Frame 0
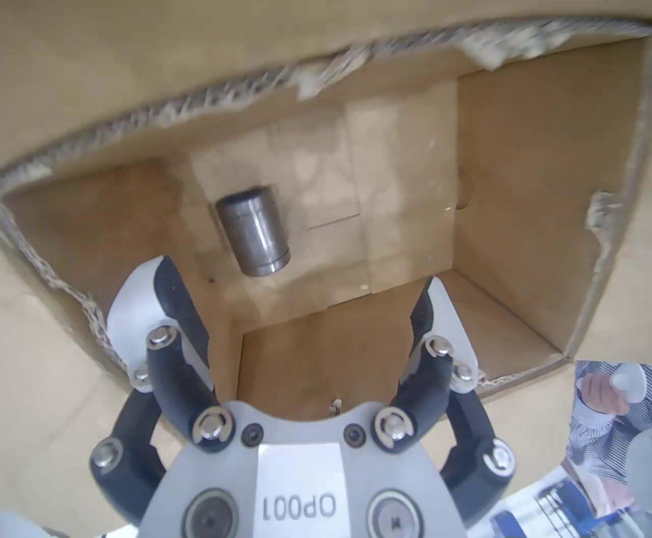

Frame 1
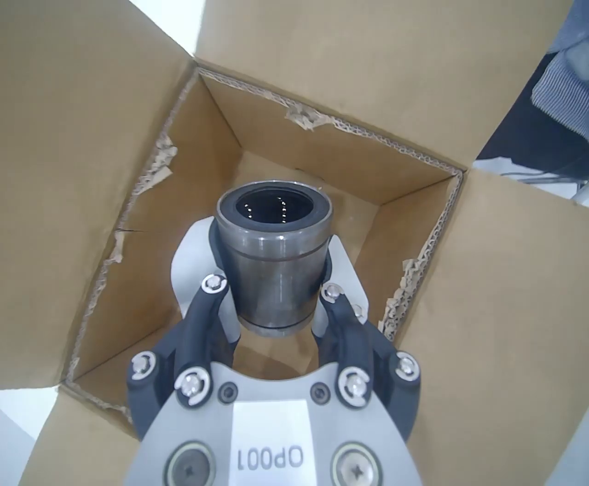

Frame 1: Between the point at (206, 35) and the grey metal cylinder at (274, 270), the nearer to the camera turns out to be the grey metal cylinder at (274, 270).
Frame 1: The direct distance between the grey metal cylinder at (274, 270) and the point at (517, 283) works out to 14.6 cm.
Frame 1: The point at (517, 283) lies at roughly 12.0 cm from the camera.
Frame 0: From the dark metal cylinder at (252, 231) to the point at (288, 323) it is 15.2 cm.
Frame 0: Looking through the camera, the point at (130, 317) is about 8.6 cm away.
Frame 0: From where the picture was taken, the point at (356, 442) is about 6.0 cm away.
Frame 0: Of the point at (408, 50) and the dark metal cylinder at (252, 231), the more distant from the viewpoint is the dark metal cylinder at (252, 231).
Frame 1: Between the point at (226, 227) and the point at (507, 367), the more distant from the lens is the point at (507, 367).
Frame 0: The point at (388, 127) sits 22.9 cm from the camera.
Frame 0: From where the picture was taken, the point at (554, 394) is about 18.9 cm away.
